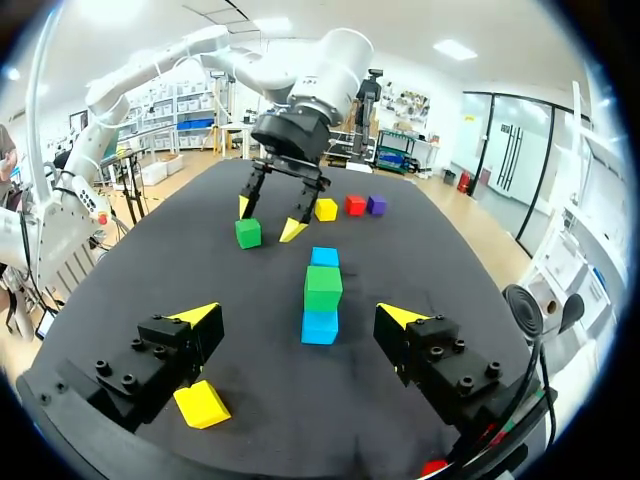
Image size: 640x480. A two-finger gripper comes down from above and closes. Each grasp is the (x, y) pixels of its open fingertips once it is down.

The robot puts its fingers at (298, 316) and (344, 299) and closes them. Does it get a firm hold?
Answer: Yes

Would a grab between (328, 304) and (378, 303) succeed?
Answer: No

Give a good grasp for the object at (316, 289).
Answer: [[292, 306], [347, 309]]

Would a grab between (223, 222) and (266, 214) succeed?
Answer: No

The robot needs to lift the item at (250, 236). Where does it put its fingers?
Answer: [[231, 242], [264, 232]]

